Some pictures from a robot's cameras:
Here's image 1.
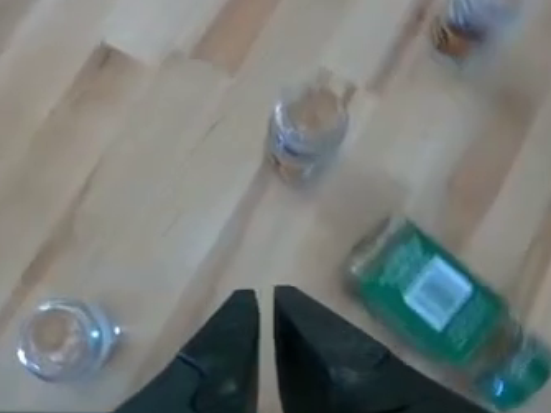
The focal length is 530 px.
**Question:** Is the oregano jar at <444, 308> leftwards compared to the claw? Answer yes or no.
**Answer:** no

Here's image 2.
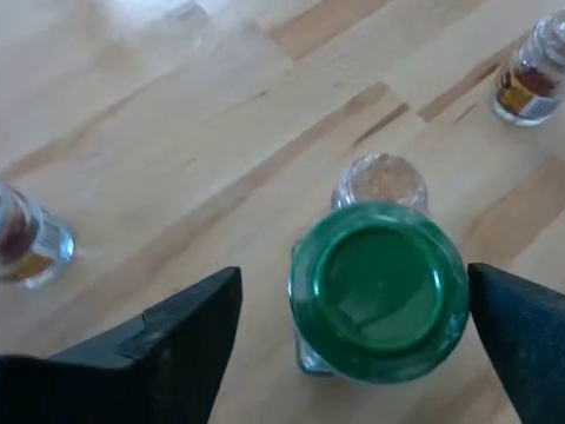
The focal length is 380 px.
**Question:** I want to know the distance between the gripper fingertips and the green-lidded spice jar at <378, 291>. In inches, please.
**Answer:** The distance from the fingertips to the green-lidded spice jar at <378, 291> is 0.7 inches.

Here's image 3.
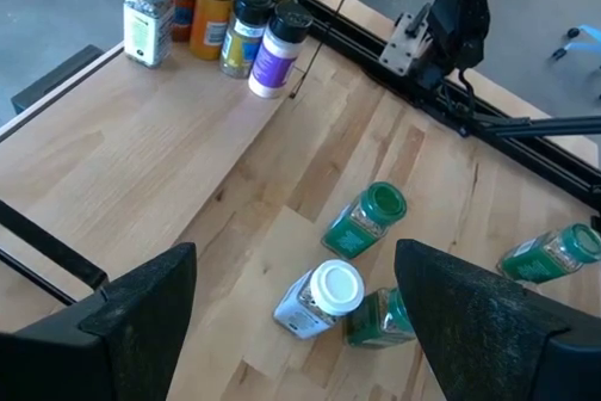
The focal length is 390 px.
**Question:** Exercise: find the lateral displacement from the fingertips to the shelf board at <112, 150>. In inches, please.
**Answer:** Measured left/right from the fingertips, the shelf board at <112, 150> sits 6.3 inches to the left.

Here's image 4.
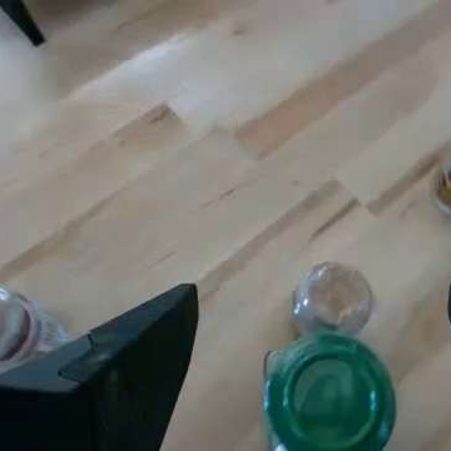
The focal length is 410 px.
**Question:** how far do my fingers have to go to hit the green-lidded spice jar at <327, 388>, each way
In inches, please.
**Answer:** Getting the fingertips onto the green-lidded spice jar at <327, 388> requires moving 0.2 inches to the right, 1.7 inches down and 0.6 inches forward.

